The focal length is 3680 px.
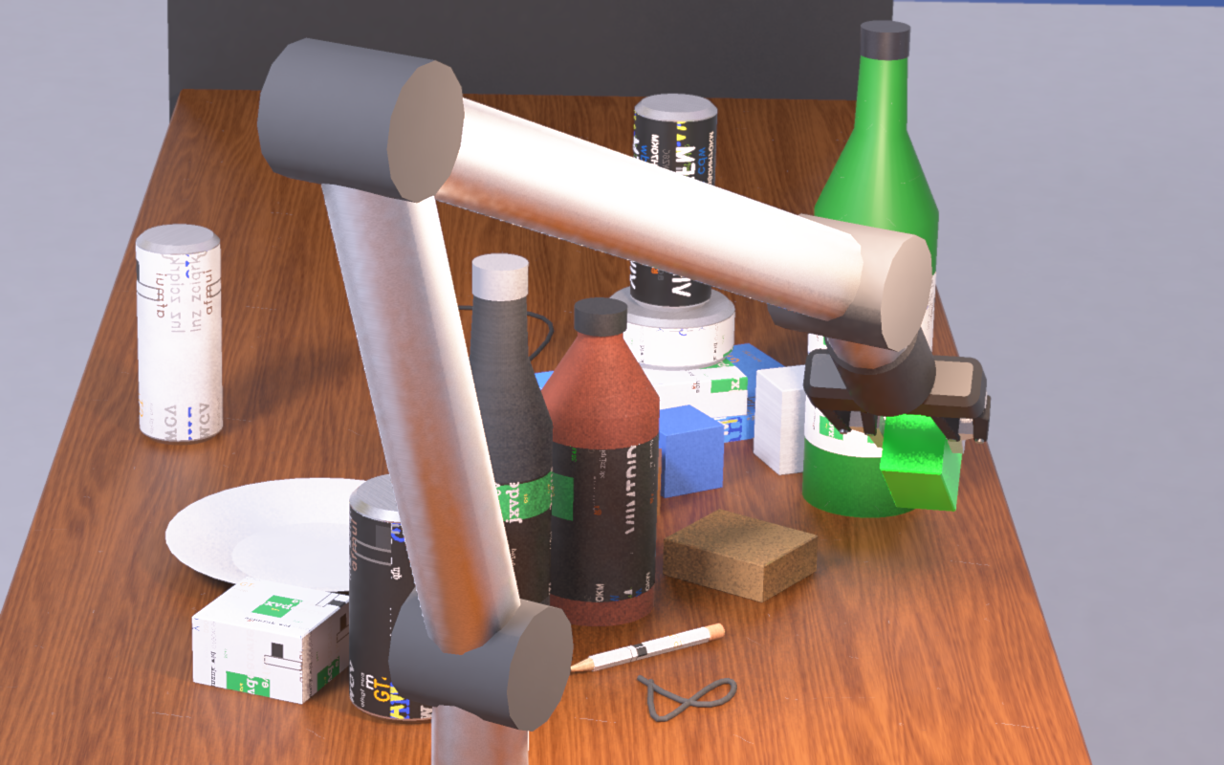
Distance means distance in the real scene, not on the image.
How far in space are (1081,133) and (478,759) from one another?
4.368 metres

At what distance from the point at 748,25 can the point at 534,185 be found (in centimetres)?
161.6

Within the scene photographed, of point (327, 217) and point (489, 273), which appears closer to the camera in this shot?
point (489, 273)

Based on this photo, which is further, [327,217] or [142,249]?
[327,217]

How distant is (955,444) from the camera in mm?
2043

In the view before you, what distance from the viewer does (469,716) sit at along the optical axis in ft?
5.431

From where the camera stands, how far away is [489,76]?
316.6 centimetres

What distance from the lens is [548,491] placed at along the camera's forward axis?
6.603ft

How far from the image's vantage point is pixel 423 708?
1.964 meters

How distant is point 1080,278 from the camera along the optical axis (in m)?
5.203

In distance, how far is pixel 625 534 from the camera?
2.084 metres

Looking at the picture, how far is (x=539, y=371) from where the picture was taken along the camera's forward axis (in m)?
2.504

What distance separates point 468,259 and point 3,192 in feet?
9.390

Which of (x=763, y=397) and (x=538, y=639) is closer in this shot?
(x=538, y=639)

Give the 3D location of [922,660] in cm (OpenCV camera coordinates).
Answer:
(17.4, 15.6, 206.5)

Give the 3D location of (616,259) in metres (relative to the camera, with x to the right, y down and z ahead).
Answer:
(0.003, -0.092, 2.742)

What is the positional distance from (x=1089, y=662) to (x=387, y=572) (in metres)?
2.117
